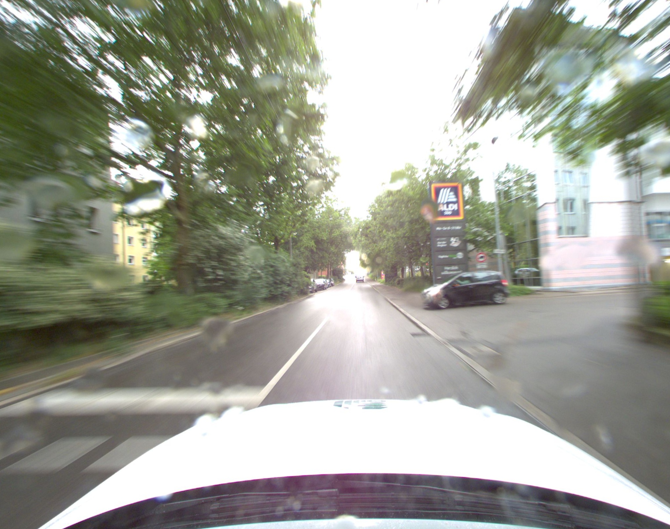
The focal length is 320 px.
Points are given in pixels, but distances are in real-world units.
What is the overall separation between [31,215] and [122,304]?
1497cm

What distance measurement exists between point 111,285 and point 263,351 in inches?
130

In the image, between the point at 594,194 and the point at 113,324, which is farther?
the point at 594,194

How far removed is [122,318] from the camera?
722 centimetres

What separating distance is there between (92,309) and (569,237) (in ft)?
76.9

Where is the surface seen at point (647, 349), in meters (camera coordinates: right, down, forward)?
(5.23, 1.40, 5.00)

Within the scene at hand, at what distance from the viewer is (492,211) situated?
22.5m

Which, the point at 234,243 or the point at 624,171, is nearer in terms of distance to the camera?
the point at 624,171

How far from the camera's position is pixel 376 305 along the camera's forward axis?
1793 cm

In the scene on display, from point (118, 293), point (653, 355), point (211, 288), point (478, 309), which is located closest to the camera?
point (653, 355)

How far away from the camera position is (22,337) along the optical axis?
5558 millimetres

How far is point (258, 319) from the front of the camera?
13.0 m

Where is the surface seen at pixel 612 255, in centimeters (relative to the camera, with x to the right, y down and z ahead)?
(1781, -59, 1957)

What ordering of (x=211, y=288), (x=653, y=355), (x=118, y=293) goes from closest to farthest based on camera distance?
(x=653, y=355) < (x=118, y=293) < (x=211, y=288)

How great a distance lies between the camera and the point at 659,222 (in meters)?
22.6

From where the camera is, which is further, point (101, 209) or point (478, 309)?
point (101, 209)

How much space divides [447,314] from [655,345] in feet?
22.2

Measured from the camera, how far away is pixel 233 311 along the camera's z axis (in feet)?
44.2

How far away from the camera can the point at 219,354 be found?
22.7ft

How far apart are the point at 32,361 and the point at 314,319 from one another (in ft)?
26.5

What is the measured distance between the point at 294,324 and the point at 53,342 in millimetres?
6230

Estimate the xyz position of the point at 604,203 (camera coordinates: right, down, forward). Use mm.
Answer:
(17325, -3859, 19734)

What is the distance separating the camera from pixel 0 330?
5080 mm
